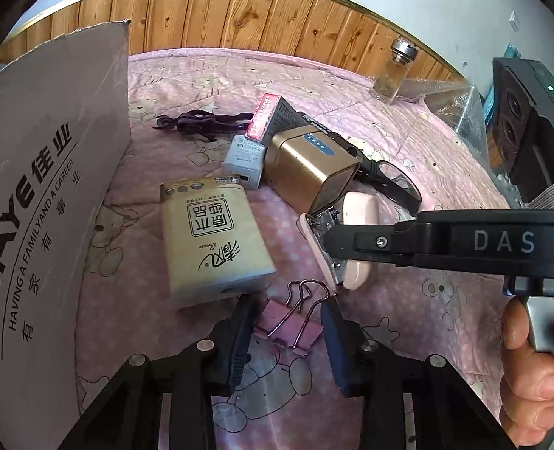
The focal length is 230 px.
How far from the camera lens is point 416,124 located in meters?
0.465

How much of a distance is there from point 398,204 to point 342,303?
0.443 ft

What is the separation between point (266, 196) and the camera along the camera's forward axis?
0.579ft

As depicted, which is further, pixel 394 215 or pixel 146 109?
pixel 146 109

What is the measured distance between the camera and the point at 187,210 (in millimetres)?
122

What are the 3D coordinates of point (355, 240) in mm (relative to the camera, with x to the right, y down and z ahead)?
(40, 8, 114)

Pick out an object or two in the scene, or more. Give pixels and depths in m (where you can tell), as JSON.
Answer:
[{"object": "cardboard box", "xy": [49, 197]}, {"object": "pink quilt", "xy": [401, 318], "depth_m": 0.137}, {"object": "tissue pack", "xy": [211, 238], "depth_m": 0.115}, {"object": "pink stapler", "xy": [360, 208], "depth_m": 0.126}]

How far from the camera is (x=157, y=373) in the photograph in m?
0.060

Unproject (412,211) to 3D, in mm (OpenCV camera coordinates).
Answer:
(136, -16, 206)

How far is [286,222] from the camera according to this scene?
165mm

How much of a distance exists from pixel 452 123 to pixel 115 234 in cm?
105.1

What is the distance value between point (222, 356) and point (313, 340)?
2.37 inches

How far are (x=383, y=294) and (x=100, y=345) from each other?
0.596 ft

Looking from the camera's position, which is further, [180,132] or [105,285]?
[180,132]

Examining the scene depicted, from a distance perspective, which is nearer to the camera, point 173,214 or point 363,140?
point 173,214

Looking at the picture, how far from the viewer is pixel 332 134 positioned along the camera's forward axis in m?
0.194

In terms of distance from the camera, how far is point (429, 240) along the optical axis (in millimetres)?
69

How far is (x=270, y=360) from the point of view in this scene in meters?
0.106
